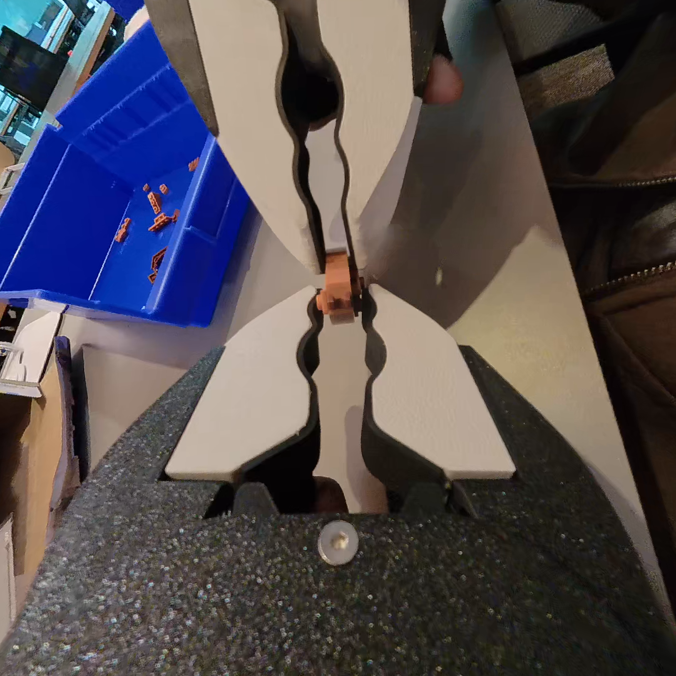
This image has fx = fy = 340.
deeper of the spot at pixel (x=314, y=144) and the spot at pixel (x=661, y=543) ... spot at pixel (x=314, y=144)
Euclidean the spot at pixel (x=466, y=239)–the spot at pixel (x=478, y=30) (m) ... 0.141
depth at the spot at pixel (x=299, y=433) (m) ... 0.072
camera-to-spot at pixel (x=466, y=239) distance (m) ... 0.157
the spot at pixel (x=478, y=30) distance from lens (m) ... 0.186
depth to the spot at pixel (x=406, y=418) (m) ... 0.075
the spot at pixel (x=120, y=418) z-depth (m) ... 0.293
